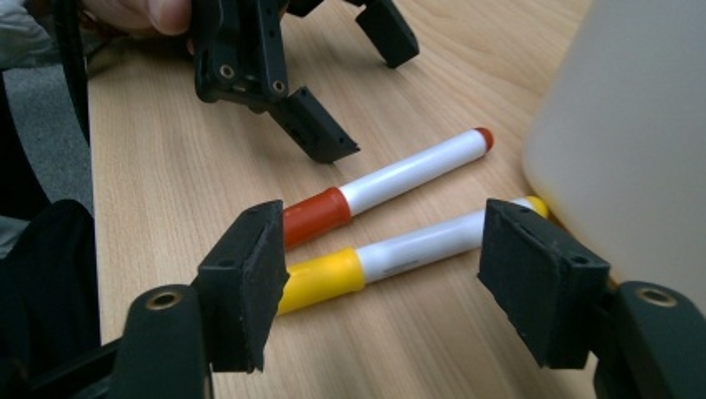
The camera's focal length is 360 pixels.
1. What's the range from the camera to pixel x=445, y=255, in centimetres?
14.7 centimetres
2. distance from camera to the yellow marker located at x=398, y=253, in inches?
5.6 inches
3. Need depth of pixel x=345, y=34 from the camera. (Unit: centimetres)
26.1 centimetres
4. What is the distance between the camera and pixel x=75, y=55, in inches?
8.2 inches
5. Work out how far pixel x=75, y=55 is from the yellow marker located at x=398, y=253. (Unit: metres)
0.216 metres
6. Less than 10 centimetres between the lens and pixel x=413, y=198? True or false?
false
